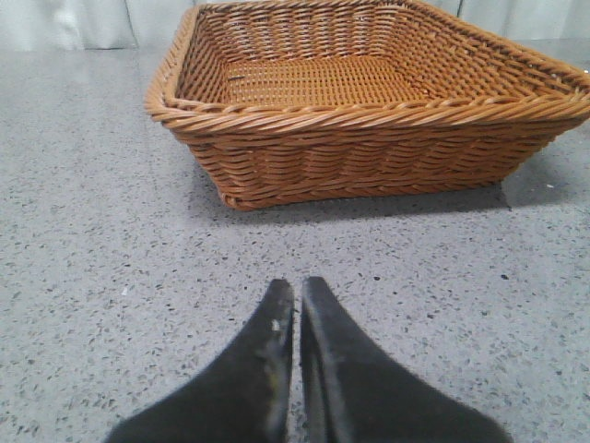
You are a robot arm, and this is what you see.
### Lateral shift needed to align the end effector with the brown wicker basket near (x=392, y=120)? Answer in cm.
4.6 cm to the right

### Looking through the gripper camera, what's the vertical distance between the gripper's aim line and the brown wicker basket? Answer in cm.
3.4 cm up

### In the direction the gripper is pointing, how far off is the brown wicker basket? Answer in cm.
~11.0 cm

